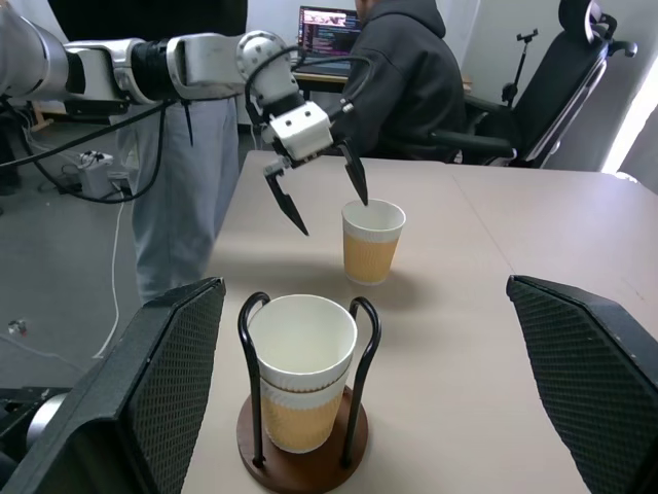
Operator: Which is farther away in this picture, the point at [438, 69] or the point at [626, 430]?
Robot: The point at [438, 69] is the farther one.
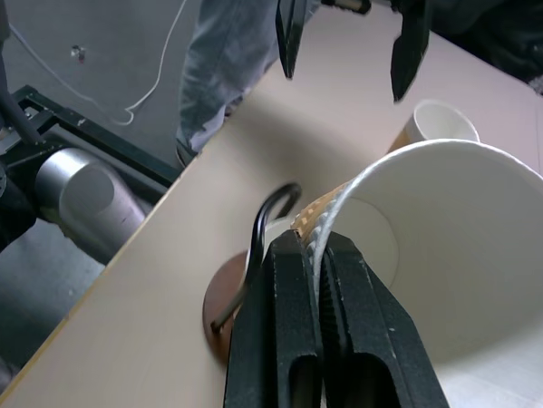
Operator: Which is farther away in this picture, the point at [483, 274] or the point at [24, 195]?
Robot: The point at [24, 195] is the farther one.
